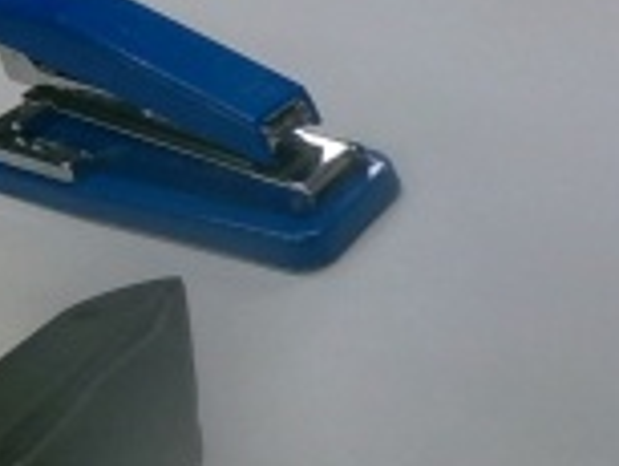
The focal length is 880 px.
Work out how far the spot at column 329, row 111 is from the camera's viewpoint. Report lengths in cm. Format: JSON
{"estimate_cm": 31.6}
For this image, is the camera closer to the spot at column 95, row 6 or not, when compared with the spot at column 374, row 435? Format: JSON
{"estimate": false}
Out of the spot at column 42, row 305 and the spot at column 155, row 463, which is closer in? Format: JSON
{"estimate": "spot at column 155, row 463"}
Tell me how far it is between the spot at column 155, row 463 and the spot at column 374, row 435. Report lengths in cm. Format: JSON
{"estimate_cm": 11.6}
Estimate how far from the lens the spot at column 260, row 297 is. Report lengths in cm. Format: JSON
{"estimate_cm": 24.0}
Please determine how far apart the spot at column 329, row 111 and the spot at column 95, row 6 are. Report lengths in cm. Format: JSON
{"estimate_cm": 8.2}
